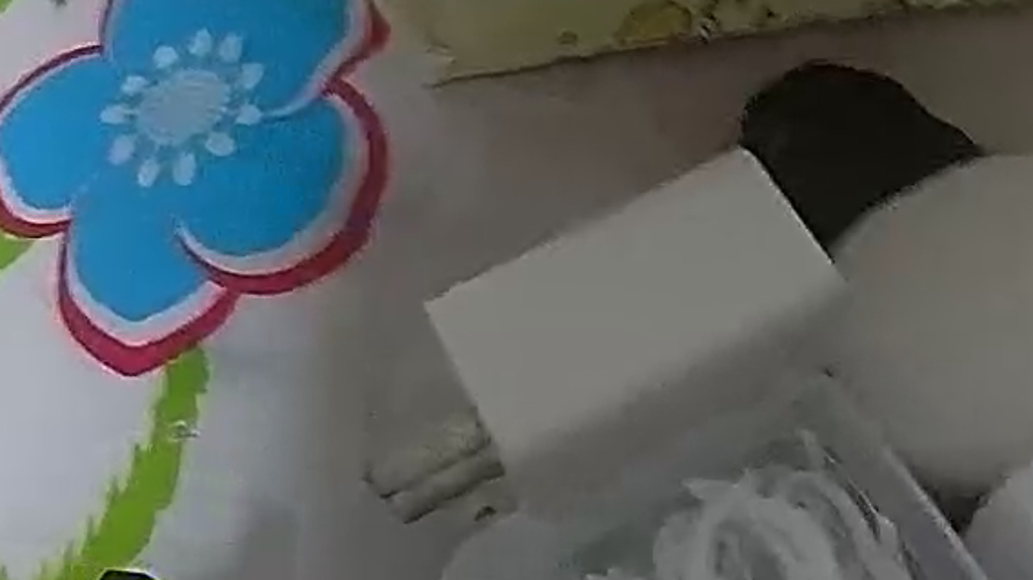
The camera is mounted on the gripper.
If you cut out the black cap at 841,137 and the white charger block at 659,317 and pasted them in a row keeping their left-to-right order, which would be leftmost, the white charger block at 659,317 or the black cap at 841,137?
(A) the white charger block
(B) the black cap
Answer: A
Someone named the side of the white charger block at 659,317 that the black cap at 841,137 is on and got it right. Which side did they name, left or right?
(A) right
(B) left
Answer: A
